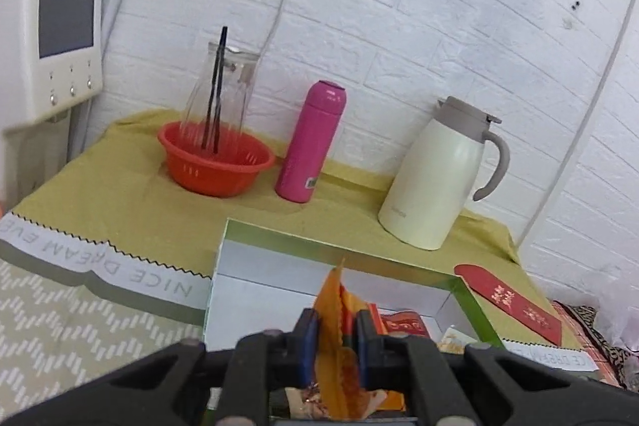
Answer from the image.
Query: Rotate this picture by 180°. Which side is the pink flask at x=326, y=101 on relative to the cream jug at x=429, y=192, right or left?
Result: right
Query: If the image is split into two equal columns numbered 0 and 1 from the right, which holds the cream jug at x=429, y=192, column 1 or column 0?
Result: column 0
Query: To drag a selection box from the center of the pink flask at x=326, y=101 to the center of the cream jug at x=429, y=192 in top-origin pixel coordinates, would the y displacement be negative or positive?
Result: positive
